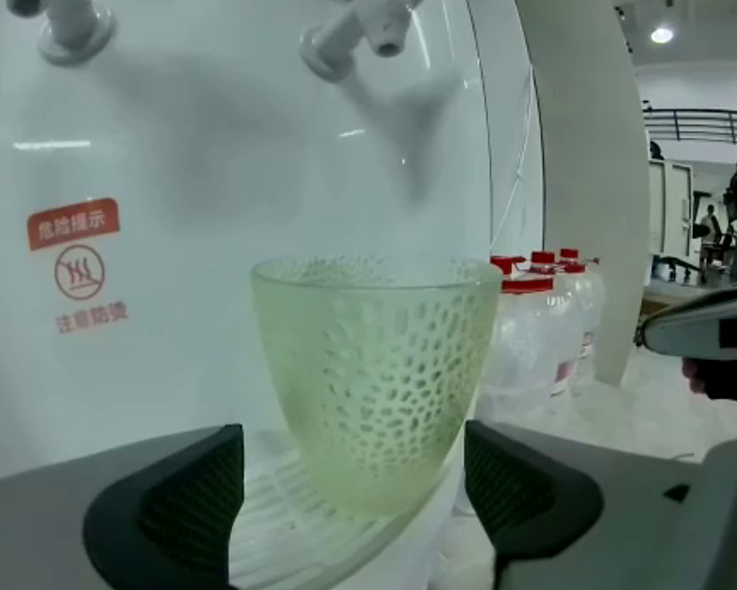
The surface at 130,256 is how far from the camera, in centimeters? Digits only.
6.5
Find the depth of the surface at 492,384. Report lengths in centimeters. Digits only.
37.8
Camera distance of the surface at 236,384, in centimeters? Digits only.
9.4
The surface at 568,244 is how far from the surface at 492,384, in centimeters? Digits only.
87.3
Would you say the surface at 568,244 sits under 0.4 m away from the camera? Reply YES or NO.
NO
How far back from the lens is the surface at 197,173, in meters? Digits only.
0.073
